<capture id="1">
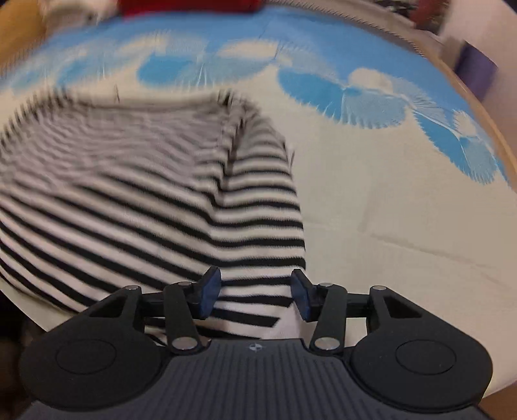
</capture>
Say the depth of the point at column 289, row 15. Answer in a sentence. From the viewpoint of this photo, the point at column 289, row 15 is 0.686 m away.
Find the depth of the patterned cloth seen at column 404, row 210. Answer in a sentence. The patterned cloth seen at column 404, row 210 is at a depth of 0.253 m.
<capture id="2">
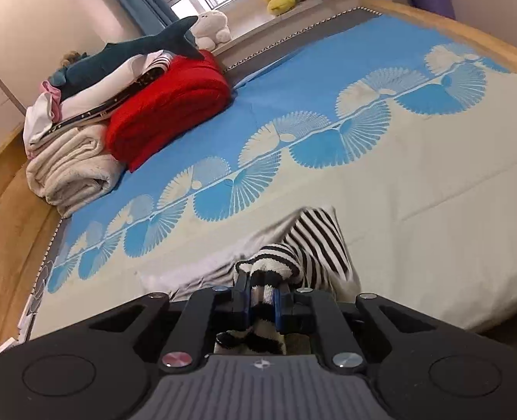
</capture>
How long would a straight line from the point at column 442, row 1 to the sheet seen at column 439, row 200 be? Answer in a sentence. Taking depth into account, the point at column 442, row 1 and the sheet seen at column 439, row 200 are 1.167 m apart.
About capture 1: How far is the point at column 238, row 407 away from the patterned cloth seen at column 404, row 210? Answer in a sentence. The direct distance between the point at column 238, row 407 and the patterned cloth seen at column 404, row 210 works out to 0.285 m.
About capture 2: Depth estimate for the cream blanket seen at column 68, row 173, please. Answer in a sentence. The depth of the cream blanket seen at column 68, row 173 is 1.166 m.
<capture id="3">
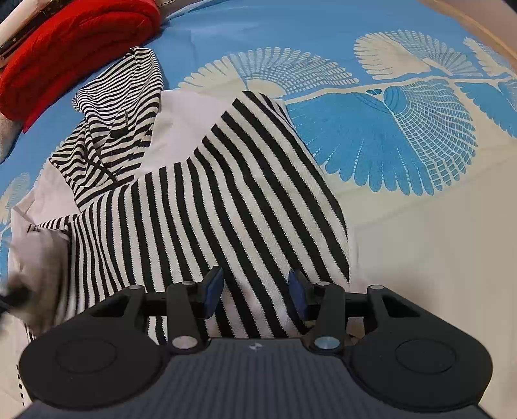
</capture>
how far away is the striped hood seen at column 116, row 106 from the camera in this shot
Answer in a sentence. The camera is separated from the striped hood seen at column 116, row 106 by 0.326 m.
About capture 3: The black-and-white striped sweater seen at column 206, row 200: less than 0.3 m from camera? Yes
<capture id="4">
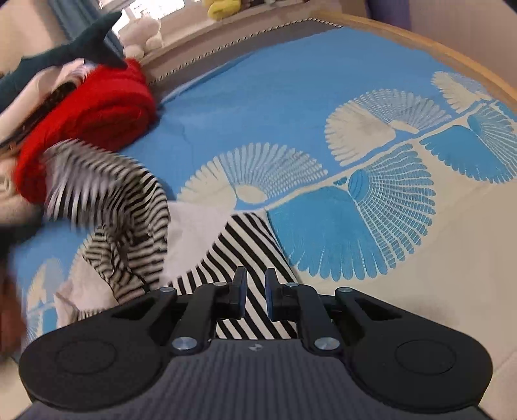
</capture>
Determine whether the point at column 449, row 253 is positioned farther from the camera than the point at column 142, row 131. No
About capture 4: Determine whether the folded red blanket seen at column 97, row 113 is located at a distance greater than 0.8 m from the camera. No
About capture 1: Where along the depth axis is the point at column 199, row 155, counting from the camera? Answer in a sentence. The point at column 199, row 155 lies at roughly 0.231 m from the camera.
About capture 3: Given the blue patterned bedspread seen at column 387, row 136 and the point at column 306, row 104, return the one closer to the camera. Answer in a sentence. Of the blue patterned bedspread seen at column 387, row 136 and the point at column 306, row 104, the one in front from the camera's view is the blue patterned bedspread seen at column 387, row 136.
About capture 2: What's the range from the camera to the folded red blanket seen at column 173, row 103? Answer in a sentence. The folded red blanket seen at column 173, row 103 has a depth from the camera of 1.028 m.
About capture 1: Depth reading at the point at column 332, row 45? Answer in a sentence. The point at column 332, row 45 has a depth from the camera of 0.527 m.
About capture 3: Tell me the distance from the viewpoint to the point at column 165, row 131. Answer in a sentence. The range from the camera to the point at column 165, row 131 is 0.261 m.
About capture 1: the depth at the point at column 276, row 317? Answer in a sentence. The estimated depth of the point at column 276, row 317 from the camera is 0.178 m.
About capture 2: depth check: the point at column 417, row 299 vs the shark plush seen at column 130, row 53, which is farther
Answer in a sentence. Comparing the point at column 417, row 299 with the shark plush seen at column 130, row 53, the object at greater depth is the shark plush seen at column 130, row 53.
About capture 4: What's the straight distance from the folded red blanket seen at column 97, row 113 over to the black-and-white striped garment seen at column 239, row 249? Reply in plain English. Straight-line distance, the folded red blanket seen at column 97, row 113 to the black-and-white striped garment seen at column 239, row 249: 0.570 m.
